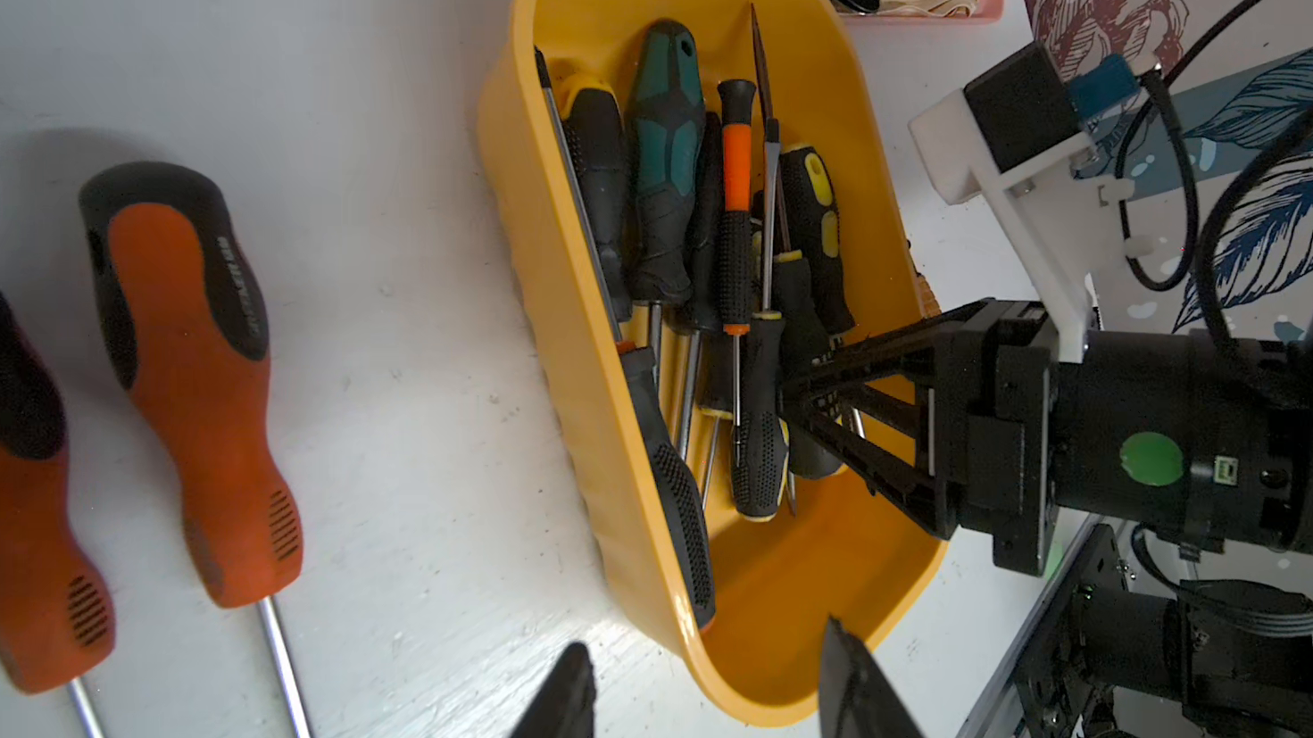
Q1. What's the z-distance of the black-and-orange handle @ <174, 278> from the camera? A rough figure will do.
A1. 0.13 metres

Q2. What is the real-world size of the black-and-orange handle @ <174, 278> at its longest? A rough figure will do.
A2. 0.10 metres

